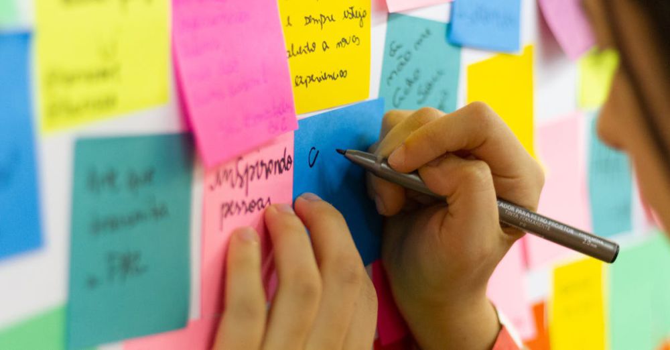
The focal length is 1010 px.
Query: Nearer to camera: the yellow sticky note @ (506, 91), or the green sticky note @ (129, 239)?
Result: the green sticky note
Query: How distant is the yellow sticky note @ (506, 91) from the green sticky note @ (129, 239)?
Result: 26.4 cm
